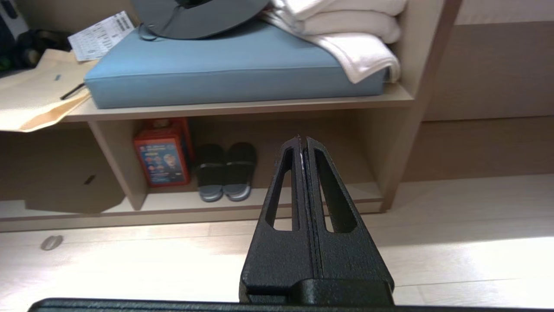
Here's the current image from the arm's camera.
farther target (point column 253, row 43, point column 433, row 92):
Point column 433, row 92
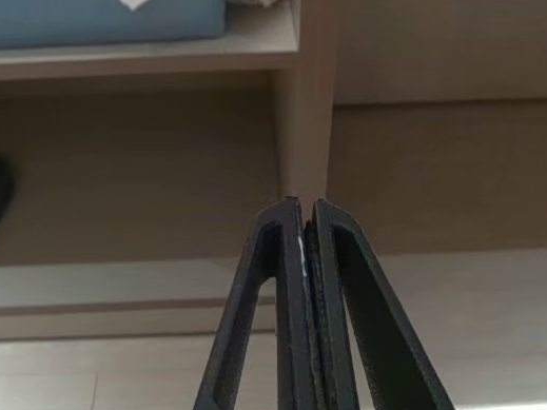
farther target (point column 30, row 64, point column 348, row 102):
Point column 348, row 102
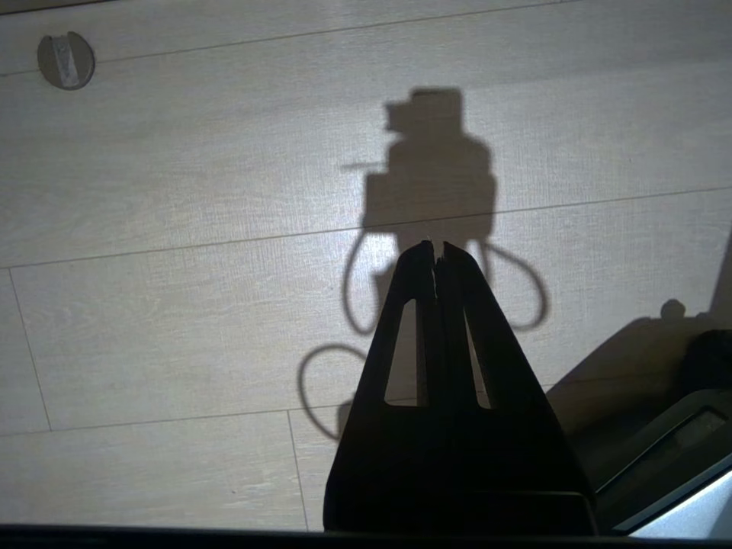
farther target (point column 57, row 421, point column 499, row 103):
Point column 57, row 421
